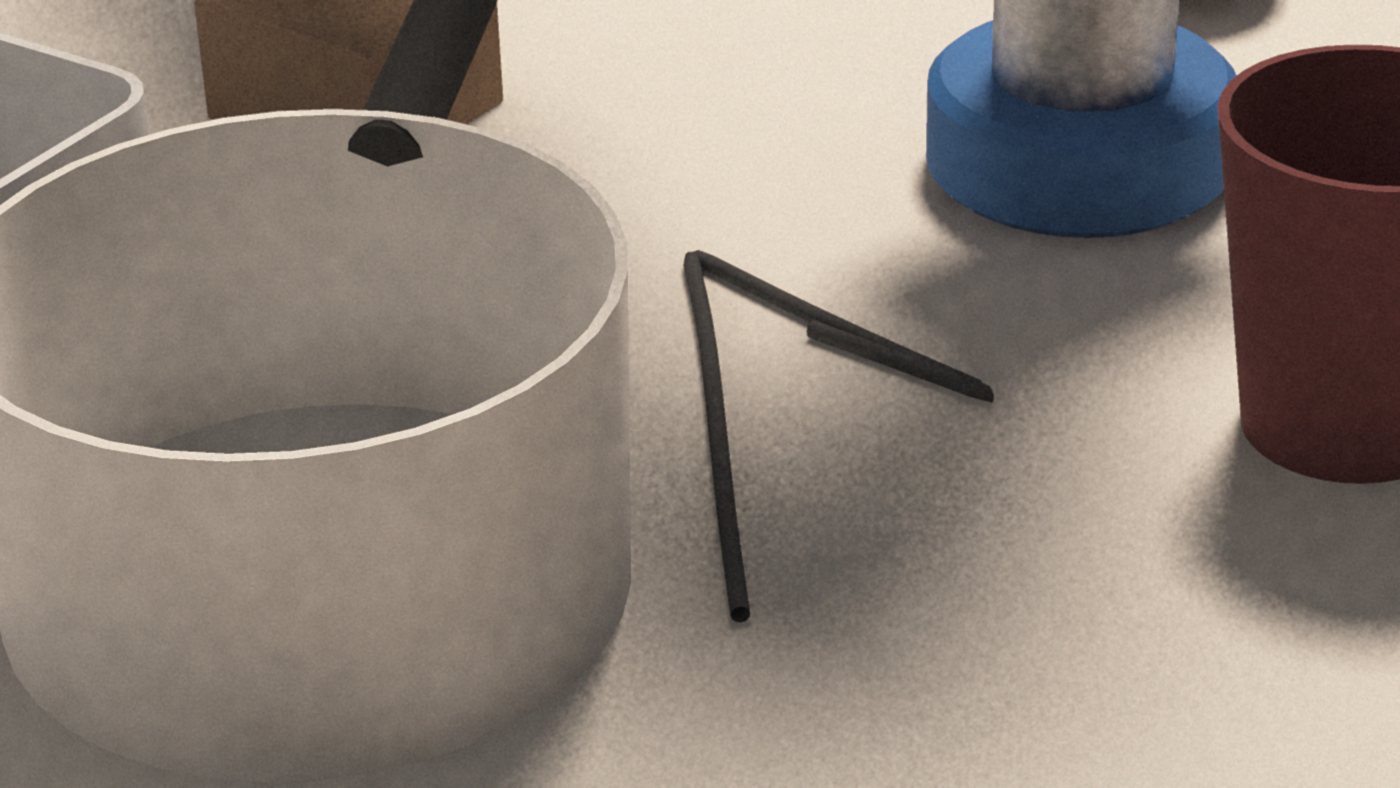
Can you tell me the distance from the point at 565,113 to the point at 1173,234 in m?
0.21

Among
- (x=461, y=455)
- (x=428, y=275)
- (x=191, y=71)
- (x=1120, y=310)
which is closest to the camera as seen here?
(x=461, y=455)

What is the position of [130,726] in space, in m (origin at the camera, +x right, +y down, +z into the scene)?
(-0.138, 0.080, 0.770)

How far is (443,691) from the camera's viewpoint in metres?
0.77

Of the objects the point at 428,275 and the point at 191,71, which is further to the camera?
the point at 191,71

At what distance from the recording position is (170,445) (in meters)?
0.89

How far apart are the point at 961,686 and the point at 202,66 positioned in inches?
15.25

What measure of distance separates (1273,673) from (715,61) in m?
0.37

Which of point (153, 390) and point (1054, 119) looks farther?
point (1054, 119)

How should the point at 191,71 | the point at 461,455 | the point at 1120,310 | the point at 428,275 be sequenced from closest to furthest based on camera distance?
the point at 461,455, the point at 428,275, the point at 1120,310, the point at 191,71

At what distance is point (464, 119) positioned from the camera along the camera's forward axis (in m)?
1.05

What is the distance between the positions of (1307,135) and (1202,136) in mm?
95

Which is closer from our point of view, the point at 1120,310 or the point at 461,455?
the point at 461,455

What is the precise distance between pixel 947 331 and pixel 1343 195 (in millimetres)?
162

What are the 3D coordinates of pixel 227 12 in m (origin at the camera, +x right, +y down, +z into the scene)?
(-0.153, -0.123, 1.028)

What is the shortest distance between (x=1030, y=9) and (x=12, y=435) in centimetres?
36.7

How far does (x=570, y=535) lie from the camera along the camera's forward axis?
773mm

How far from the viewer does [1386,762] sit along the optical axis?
764 millimetres

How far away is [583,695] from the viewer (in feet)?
2.60

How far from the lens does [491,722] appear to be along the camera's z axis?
2.555ft

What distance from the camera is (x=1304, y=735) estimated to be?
774 mm

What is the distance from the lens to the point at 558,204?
0.83m

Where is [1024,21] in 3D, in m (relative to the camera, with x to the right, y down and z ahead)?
(0.099, -0.113, 0.968)
